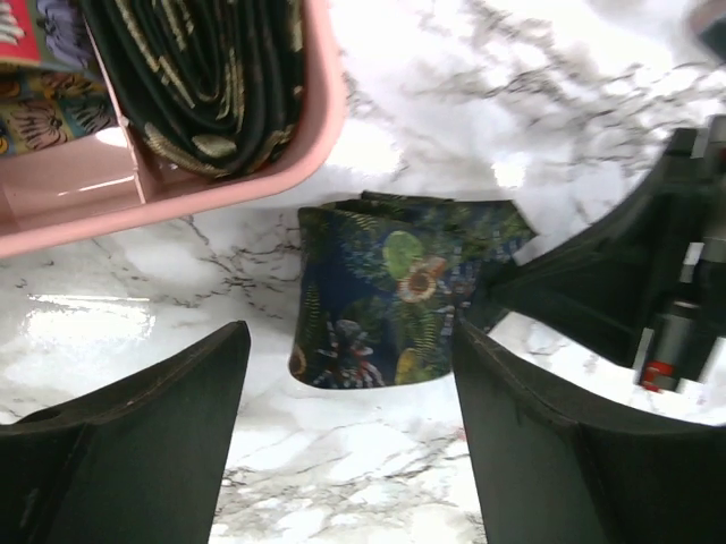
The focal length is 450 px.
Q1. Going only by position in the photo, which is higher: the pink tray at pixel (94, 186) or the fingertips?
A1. the pink tray at pixel (94, 186)

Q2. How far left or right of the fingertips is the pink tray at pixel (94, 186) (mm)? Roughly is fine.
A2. left by 110

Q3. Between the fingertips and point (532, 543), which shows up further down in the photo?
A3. point (532, 543)

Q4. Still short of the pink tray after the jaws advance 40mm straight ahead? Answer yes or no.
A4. yes

